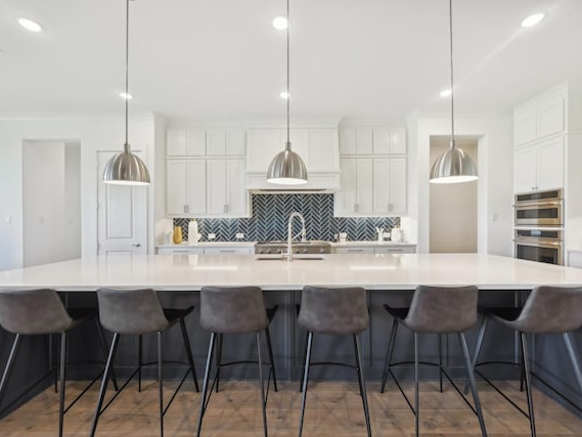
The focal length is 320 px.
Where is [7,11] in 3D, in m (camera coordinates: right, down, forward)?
(-2.00, -1.46, 2.21)

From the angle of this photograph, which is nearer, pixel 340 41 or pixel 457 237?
pixel 340 41

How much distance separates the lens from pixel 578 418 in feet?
6.23

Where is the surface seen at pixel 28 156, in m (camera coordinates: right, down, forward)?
(-3.72, -0.88, 4.44)

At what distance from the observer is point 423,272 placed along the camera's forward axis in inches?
80.5

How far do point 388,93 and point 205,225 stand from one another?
319 centimetres

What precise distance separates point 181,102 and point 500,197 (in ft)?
14.3

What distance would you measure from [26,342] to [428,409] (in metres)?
2.66

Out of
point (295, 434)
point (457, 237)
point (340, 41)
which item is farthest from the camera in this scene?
point (457, 237)

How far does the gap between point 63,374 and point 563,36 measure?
4.14 meters

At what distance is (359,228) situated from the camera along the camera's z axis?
16.2 feet

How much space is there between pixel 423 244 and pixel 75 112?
16.5 ft

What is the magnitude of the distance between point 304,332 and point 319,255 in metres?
0.99

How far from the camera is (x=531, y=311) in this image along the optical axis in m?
1.66

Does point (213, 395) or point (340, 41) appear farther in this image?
point (340, 41)

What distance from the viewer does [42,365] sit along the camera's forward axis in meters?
2.22

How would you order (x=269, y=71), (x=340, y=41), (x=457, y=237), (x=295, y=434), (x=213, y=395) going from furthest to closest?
(x=457, y=237), (x=269, y=71), (x=340, y=41), (x=213, y=395), (x=295, y=434)

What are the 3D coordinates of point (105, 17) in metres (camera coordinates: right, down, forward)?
(-1.34, -1.45, 2.28)

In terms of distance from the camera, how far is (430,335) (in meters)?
2.29

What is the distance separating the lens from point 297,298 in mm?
2223

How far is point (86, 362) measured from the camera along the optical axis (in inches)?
87.4

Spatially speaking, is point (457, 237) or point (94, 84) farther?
point (457, 237)

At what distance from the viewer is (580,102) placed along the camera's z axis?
339 centimetres
